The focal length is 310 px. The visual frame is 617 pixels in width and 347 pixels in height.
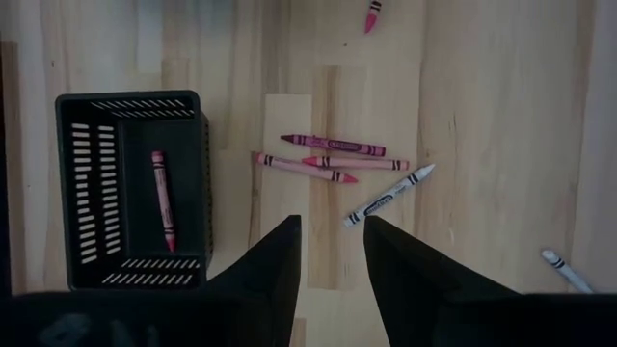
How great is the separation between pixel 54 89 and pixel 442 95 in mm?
354

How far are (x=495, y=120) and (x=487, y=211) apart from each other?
8.0cm

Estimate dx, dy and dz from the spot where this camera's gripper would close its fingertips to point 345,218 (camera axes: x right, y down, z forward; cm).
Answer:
(2.1, 1.8, 17.0)

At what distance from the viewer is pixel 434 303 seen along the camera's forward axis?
6.1cm

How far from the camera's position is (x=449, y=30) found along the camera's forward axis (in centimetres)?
26.3

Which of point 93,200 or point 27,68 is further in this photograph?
point 27,68

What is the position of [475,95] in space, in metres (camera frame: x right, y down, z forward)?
(0.141, -0.069, 0.265)

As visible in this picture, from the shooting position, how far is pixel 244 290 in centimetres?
5.8

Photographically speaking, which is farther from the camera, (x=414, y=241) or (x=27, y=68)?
(x=27, y=68)

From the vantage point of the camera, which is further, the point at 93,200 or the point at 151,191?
the point at 151,191

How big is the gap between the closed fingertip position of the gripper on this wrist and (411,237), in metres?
0.029

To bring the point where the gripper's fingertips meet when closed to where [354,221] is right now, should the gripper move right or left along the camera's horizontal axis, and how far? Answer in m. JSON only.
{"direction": "right", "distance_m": 0.028}

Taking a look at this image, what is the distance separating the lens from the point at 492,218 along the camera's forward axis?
27.2 centimetres

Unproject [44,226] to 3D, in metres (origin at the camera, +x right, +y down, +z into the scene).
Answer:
(-0.258, 0.048, 0.300)

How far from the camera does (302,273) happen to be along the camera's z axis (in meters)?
0.287

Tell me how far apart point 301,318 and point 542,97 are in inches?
11.32

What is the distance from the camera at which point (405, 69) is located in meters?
0.268

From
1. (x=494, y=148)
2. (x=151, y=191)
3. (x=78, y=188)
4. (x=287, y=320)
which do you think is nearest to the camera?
(x=287, y=320)

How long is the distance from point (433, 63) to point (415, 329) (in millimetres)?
249

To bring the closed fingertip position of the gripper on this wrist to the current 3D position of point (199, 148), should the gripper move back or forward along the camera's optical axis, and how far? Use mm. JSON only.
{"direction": "forward", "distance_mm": 122}

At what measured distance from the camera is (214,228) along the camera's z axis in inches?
11.38

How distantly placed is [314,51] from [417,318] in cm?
24.8

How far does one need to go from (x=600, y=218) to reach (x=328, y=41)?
280 millimetres

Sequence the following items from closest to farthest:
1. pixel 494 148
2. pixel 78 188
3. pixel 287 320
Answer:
pixel 287 320
pixel 78 188
pixel 494 148

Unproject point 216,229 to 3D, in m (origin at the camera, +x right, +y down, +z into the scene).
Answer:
(-0.087, 0.050, 0.289)

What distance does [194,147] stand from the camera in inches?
11.13

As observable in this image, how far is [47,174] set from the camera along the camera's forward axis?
0.296 metres
